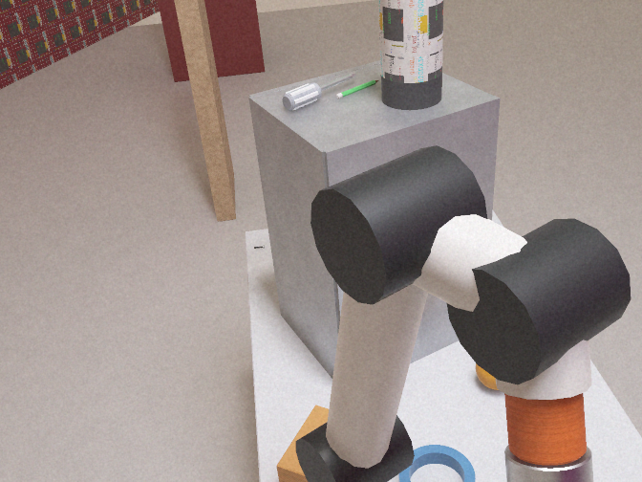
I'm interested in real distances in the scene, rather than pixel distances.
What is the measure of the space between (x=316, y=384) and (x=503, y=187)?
6.344 feet

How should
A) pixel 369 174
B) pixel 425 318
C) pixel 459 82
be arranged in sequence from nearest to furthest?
pixel 369 174, pixel 459 82, pixel 425 318

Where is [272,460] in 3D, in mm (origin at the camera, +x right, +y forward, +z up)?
(-71, 1021, -325)

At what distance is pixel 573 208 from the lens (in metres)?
2.682

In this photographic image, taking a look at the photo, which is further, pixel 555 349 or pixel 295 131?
pixel 295 131

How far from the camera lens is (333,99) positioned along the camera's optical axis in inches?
40.35

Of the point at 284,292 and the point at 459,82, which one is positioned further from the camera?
the point at 284,292

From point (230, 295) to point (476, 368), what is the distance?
1.417 m

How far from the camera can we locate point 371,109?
0.984 meters

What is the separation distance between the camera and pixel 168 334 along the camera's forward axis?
7.384 feet

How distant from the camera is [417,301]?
57.8 centimetres

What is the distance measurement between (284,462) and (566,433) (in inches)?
20.60

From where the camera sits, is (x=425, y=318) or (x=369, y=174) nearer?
(x=369, y=174)

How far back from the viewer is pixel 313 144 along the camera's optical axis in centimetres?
90.2

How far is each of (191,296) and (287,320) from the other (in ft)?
3.929

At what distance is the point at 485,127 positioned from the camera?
995 millimetres

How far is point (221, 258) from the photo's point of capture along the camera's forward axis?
8.494 ft

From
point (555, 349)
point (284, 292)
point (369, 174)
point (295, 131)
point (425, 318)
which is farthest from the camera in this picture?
point (284, 292)

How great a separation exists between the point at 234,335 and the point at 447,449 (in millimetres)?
1320

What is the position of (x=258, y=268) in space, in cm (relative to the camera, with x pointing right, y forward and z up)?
(-13.0, 143.4, -5.7)

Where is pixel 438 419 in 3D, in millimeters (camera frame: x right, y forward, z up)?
(181, 1059, -275)

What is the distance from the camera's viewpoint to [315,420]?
1019 millimetres

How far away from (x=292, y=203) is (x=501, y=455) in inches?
18.90
